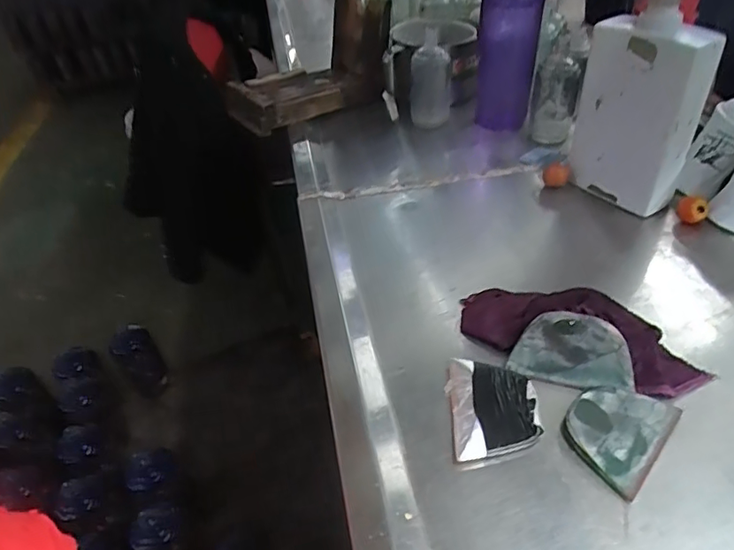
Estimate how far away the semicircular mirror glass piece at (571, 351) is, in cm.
40.6
